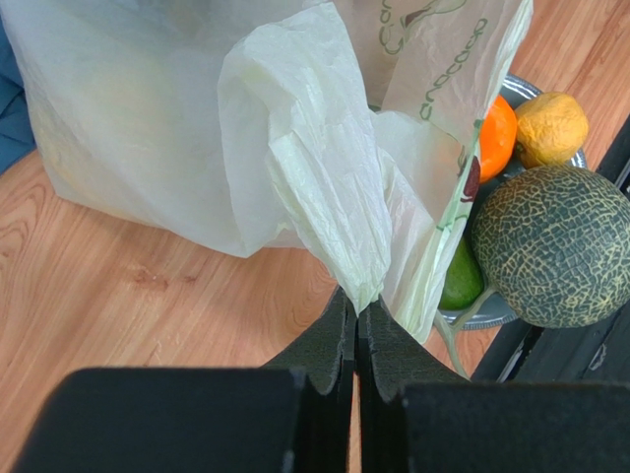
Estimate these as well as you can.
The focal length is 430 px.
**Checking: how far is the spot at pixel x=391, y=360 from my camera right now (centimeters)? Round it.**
8 cm

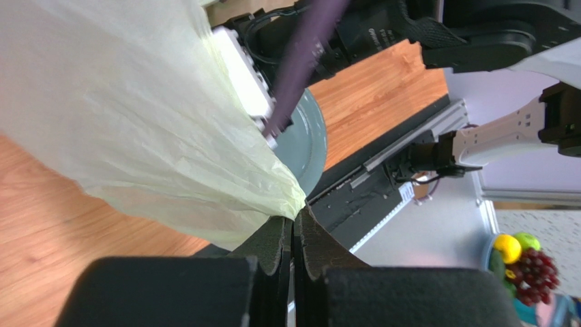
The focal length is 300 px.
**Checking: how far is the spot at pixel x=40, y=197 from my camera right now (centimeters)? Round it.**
29 cm

